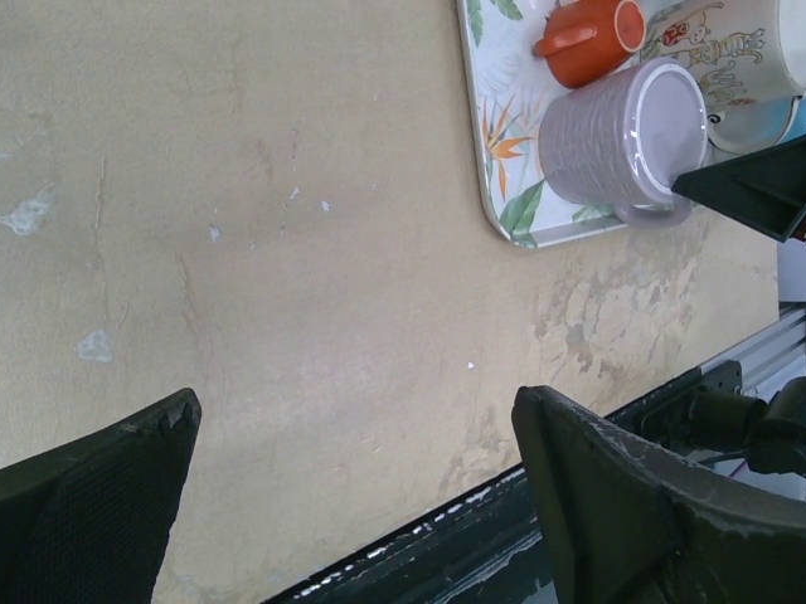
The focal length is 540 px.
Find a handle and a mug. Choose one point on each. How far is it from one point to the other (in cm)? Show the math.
Handle: pixel (578, 34), depth ≈ 39.4 cm
Mug: pixel (622, 131), depth ≈ 36.9 cm
Offset in the image plane ≈ 8.2 cm
Depth offset = 39.4 - 36.9 = 2.5 cm
Straight-line distance = √(offset in the image plane² + depth offset²) = √(8.2² + 2.5²) = 8.6 cm
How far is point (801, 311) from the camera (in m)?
0.729
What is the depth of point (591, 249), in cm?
48.2
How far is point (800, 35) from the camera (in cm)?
42.1
